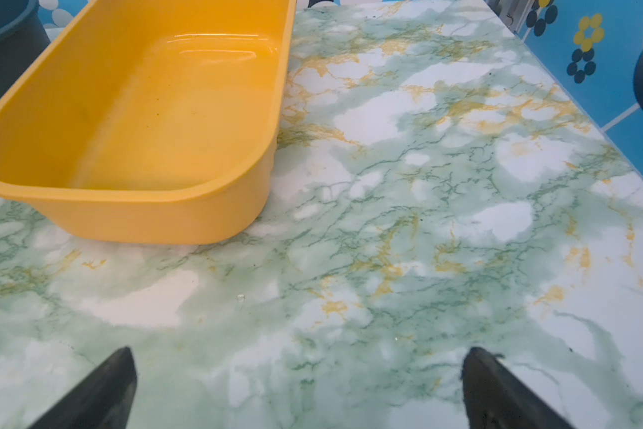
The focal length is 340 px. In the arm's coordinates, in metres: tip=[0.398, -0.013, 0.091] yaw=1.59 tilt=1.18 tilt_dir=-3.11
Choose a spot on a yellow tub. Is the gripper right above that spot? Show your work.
Yellow tub: at (155, 105)
Going straight down, the gripper lands at: (295, 413)
Offset right in the picture ≈ -0.117 m
Offset up in the picture ≈ 0.205 m
Picture right, in the arm's axes = (cos(yaw), sin(yaw)) = (cos(1.59), sin(1.59)) = (-0.019, 1.000)
Picture up, in the arm's axes = (-sin(yaw), cos(yaw)) = (-1.000, -0.019)
Move = offset right × picture right + offset up × picture up = -0.117 × (-0.019, 1.000) + 0.205 × (-1.000, -0.019) = (-0.203, -0.121) m
New position = tip + move = (0.398, -0.013) + (-0.203, -0.121) = (0.195, -0.134) m
Distance to move = √((-0.203)² + (-0.121)²) = 0.236 m
Lined up (within 0.02 m)? 0.236 ≥ 0.02, so no
